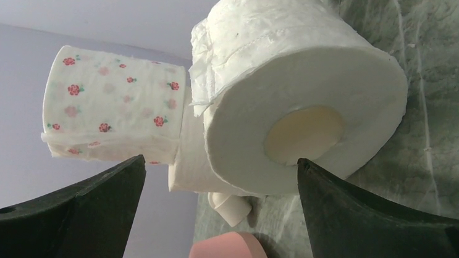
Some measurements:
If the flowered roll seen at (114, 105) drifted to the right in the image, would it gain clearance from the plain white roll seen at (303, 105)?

no

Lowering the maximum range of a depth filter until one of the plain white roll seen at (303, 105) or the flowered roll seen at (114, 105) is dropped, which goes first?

the flowered roll

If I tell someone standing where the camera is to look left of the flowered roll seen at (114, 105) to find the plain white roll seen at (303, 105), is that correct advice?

no

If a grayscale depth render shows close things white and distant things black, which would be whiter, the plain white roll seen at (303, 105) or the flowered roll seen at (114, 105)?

the plain white roll

